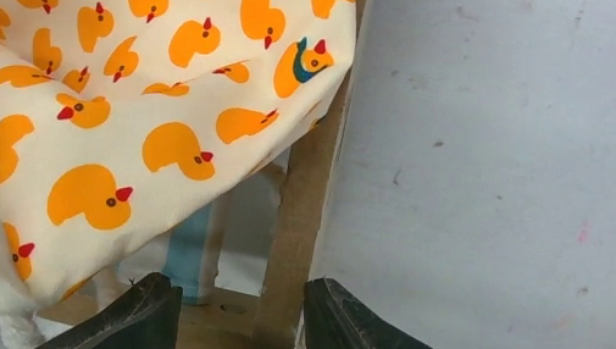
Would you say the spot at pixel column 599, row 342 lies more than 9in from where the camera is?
Yes
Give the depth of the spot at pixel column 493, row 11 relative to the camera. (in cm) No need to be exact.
Around 31cm.
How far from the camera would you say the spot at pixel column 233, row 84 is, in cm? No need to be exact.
Close to 15cm.
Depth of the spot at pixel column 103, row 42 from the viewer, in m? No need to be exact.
I'd estimate 0.18m.
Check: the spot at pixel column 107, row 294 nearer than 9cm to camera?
No
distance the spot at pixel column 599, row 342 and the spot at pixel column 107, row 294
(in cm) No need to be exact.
My estimate is 25cm.
